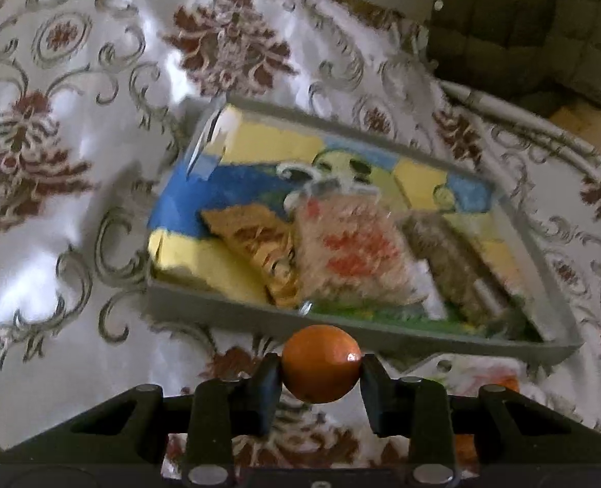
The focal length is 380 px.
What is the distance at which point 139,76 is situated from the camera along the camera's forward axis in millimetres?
335

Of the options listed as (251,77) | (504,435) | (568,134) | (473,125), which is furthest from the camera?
(473,125)

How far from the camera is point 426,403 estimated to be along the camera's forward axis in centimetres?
8.4

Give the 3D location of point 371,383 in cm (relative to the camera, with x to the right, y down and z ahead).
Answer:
(2.2, 4.4, 11.5)

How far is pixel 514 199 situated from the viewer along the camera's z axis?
464mm

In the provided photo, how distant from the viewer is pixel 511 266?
14.58 inches

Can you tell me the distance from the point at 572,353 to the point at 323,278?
245 millimetres

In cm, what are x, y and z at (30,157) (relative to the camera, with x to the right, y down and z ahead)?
(-22.4, -7.6, 25.6)

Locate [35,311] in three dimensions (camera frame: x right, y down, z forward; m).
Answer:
(-0.148, 0.034, 0.175)

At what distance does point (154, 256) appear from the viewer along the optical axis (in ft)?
0.646

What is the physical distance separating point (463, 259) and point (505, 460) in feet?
0.835

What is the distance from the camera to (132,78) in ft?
1.085

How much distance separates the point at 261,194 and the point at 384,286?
144mm

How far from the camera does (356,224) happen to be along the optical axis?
0.273m

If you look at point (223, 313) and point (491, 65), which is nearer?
point (223, 313)

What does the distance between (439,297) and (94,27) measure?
433 millimetres

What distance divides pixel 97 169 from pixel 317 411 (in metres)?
0.241

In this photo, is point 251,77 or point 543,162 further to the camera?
point 543,162

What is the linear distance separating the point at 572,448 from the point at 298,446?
0.146 m

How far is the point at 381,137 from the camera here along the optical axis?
410 millimetres

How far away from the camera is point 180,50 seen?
369 millimetres

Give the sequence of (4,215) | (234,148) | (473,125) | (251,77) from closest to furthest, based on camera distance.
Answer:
(4,215), (234,148), (251,77), (473,125)

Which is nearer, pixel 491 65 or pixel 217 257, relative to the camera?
pixel 217 257
